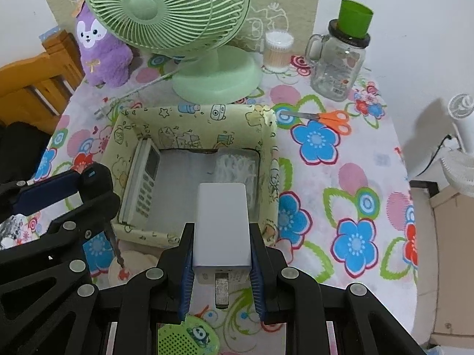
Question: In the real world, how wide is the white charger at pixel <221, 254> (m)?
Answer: Roughly 0.025 meters

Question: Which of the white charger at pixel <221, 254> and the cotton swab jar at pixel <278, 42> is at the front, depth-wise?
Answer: The white charger

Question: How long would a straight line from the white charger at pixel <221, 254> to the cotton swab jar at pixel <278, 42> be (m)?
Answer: Roughly 0.385 meters

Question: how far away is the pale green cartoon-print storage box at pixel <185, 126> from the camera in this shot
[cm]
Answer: Roughly 27.6 centimeters

